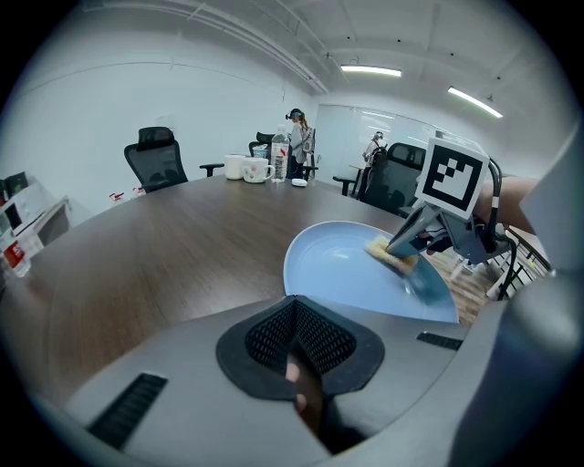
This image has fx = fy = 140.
The z-distance from the camera to pixel column 359, row 278 is 0.18m.
The z-distance from the camera to pixel column 223, row 161 is 2.29m.
The z-distance from the camera to pixel column 311, row 283 is 0.17m.
The z-distance from the camera to pixel column 231, row 118 is 2.05m.
The z-distance from the camera to pixel column 194, row 163 is 1.87m.
